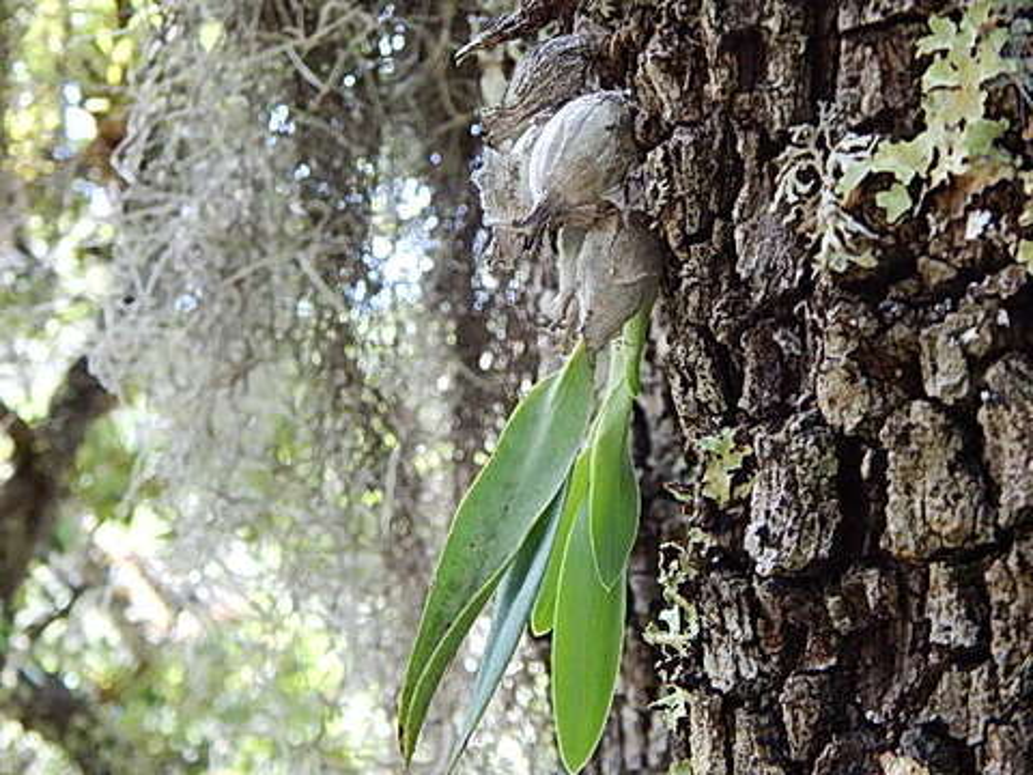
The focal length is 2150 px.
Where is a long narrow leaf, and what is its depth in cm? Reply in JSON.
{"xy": [493, 528], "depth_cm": 43.4}
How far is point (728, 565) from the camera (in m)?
0.394
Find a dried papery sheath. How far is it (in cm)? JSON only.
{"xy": [582, 158], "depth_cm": 39.8}
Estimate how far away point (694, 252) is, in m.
0.397
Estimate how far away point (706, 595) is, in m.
0.396
